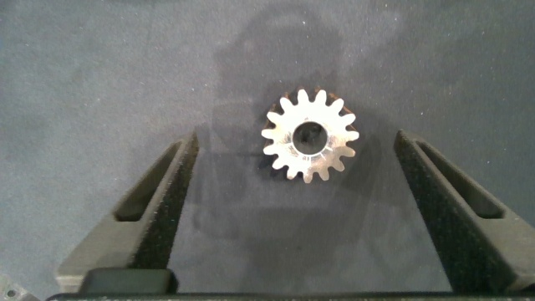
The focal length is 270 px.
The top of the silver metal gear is 2.3 cm above the table.
